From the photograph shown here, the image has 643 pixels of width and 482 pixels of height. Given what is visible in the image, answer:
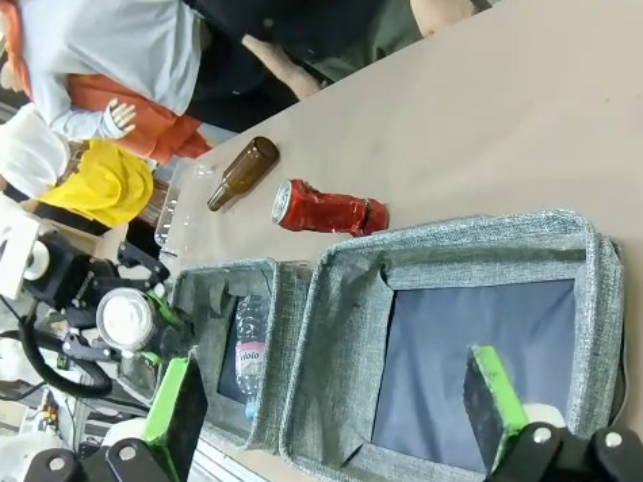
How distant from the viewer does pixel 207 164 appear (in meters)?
1.130

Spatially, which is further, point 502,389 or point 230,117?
point 230,117

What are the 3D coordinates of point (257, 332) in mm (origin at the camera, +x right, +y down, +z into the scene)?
(-91, 131, 692)

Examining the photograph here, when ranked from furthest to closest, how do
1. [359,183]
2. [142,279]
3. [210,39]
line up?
[210,39]
[359,183]
[142,279]

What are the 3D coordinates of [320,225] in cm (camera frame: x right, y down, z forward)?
(-0.1, -1.7, 53.1)

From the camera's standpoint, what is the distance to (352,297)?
0.511 m

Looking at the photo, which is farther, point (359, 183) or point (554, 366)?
point (359, 183)

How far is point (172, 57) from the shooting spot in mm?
1176

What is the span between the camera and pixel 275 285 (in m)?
0.526

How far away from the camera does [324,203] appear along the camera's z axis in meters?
0.520

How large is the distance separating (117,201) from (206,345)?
185.5 centimetres

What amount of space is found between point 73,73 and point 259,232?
80.5 centimetres

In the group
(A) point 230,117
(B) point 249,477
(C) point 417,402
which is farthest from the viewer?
(A) point 230,117

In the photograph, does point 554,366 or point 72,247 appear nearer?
point 554,366

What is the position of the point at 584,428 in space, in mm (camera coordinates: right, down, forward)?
(160, 115, 254)

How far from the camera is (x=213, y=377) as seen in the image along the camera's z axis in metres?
0.742

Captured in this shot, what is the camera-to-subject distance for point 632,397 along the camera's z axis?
28.7 centimetres

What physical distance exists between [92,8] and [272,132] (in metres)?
0.635

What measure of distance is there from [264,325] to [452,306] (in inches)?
12.81

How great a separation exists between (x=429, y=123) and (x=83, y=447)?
2.366 meters

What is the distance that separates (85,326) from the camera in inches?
18.44

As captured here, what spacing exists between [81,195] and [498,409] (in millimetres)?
2556

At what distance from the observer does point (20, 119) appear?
2.106 m
